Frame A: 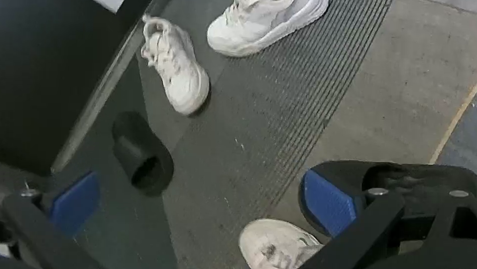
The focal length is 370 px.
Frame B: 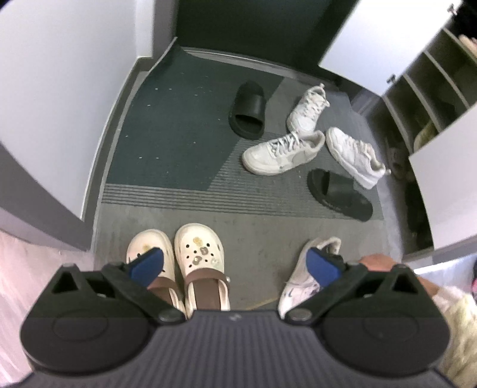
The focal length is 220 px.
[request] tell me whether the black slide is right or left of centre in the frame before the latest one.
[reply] left
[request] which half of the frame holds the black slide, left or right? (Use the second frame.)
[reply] right
